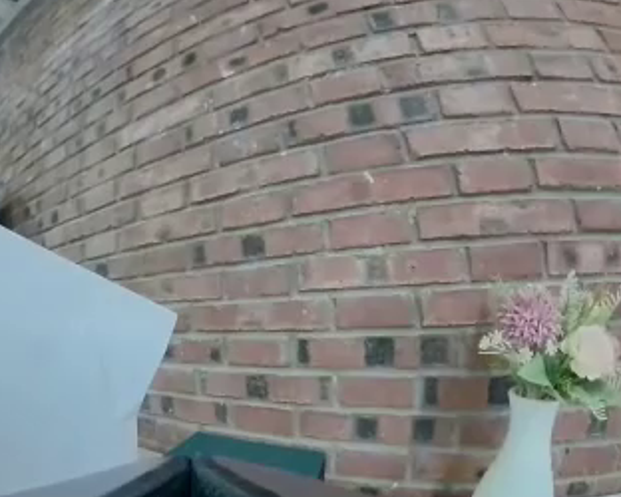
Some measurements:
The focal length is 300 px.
**Which of these two is further from the camera: the sheet at [36, 360], pixel [265, 319]?**
pixel [265, 319]

**Estimate the camera's range to pixel [170, 209]. A rough figure will do.**
550 mm

**Estimate how far from the lens pixel [166, 474] is. A rough figure will do.**
71 mm

**Pixel [58, 402] is less than 300 mm from camera, true? True or false?**
true

**the depth at pixel [405, 148]? A rough figure will do.**
490 mm

**the depth at pixel [164, 235]? A rough figure will do.**
545 mm

**Does pixel [202, 237] sit beyond the 300 mm mark from the camera? True or false?**
true

**How far would I have to move to get from the sheet at [36, 360] to pixel [166, 474] in a straight line? A rough figure will do.**
194 mm

